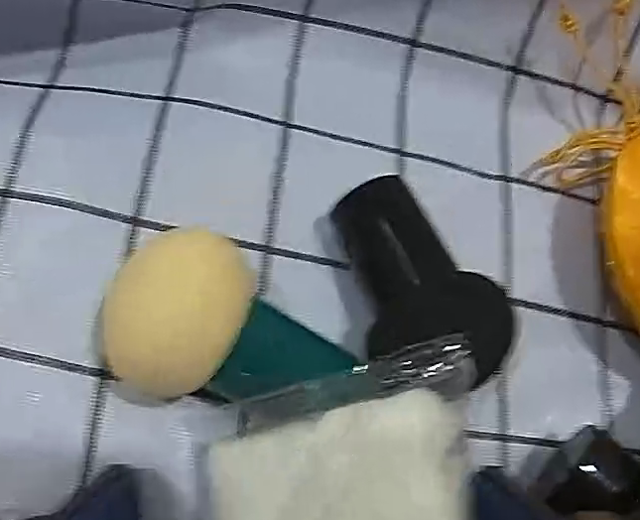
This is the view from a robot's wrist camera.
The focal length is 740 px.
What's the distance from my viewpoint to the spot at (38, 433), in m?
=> 0.156 m.
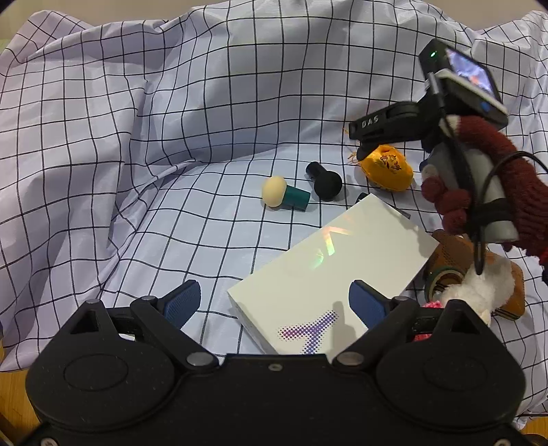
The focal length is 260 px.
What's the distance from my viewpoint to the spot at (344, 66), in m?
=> 0.304 m.
